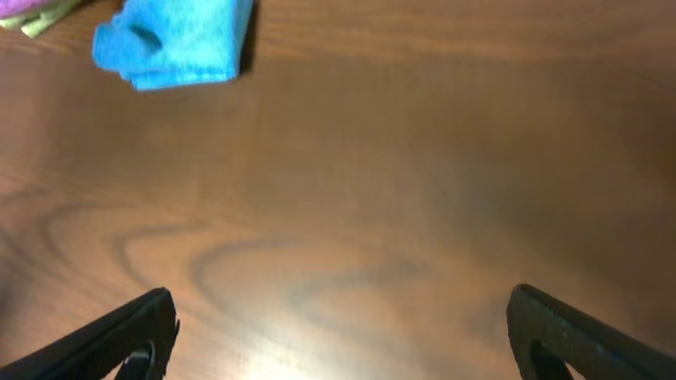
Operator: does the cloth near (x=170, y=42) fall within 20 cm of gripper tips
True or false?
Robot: False.
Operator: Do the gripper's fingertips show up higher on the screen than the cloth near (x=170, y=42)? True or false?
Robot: False.
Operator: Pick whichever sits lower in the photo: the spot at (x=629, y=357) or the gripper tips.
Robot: The spot at (x=629, y=357).
